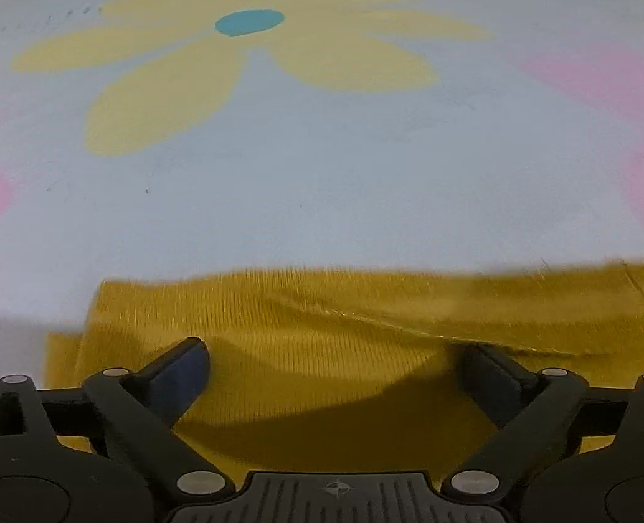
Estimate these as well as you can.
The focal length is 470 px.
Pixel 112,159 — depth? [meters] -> 0.196
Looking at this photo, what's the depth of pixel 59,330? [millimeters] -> 147
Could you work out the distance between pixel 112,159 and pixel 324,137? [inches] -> 3.9
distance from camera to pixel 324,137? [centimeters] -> 20.6
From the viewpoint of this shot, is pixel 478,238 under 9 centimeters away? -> No.
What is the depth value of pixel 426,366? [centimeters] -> 14.0
